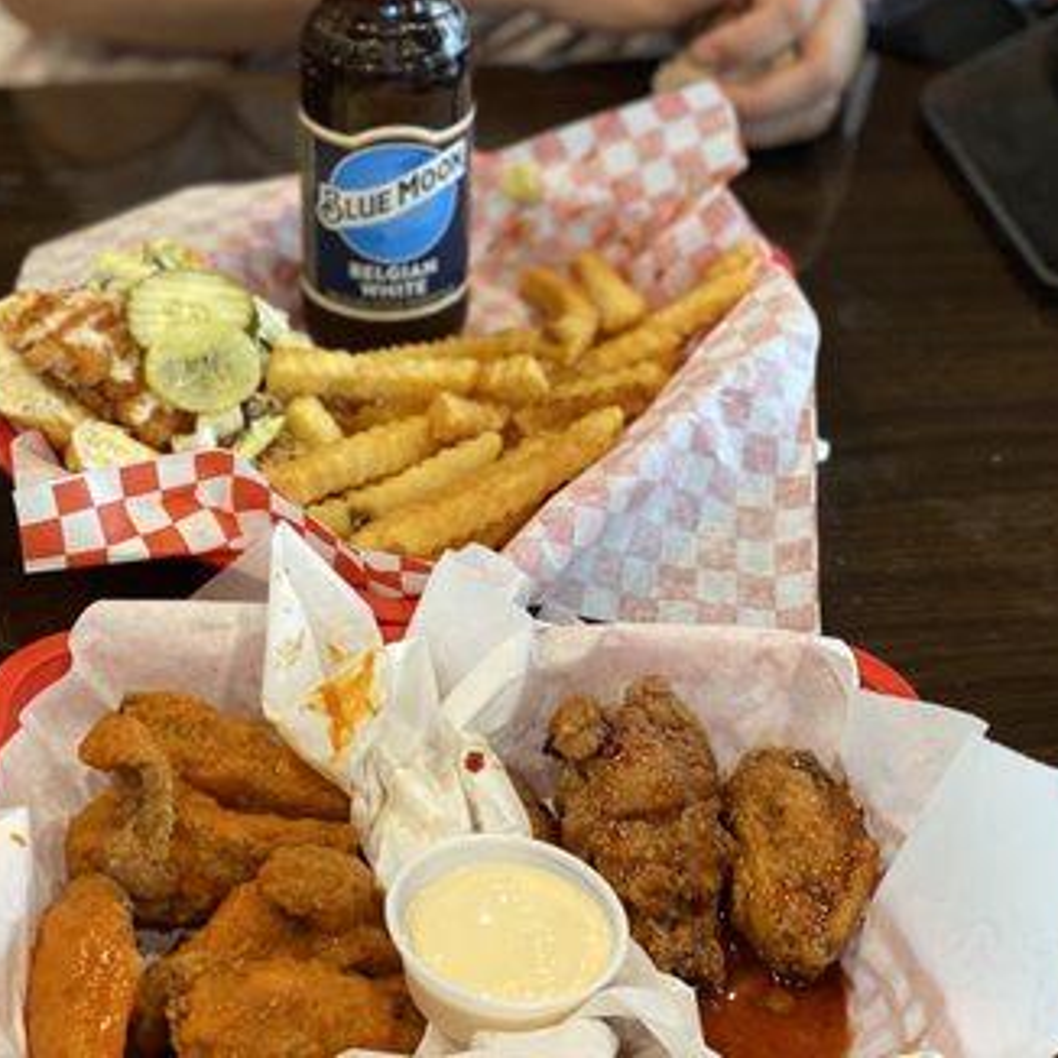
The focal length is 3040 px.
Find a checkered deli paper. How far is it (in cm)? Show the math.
Pixel: (608, 520)
Edges: (17, 442), (809, 378)
Size in the image = sqrt((809 - 17)**2 + (442 - 378)**2) = 795 px
True size ~ 24.1 cm
Distance = focal length * true size / size in the image = 3040 * 24.1 / 795 = 92.2 cm
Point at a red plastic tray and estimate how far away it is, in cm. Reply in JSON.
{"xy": [50, 670], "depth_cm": 84.9}
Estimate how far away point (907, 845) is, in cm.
78.2
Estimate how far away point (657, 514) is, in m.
0.913
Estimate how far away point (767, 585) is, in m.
0.901
